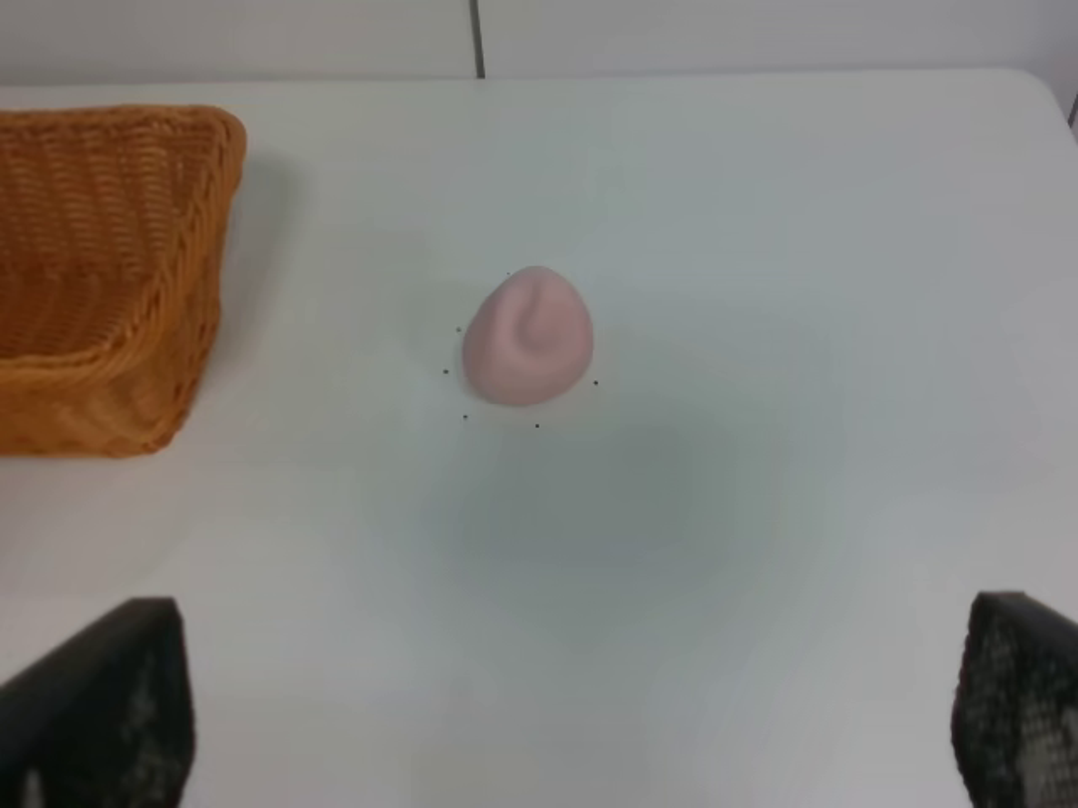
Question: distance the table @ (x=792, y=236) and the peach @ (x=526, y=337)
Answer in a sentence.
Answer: From the table to the peach it is 18.8 centimetres.

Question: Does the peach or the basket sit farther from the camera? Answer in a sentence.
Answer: Between the peach and the basket, the more distant from the lens is the basket.

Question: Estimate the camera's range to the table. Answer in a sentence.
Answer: The table sits 57.8 centimetres from the camera.

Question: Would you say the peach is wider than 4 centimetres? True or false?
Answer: True

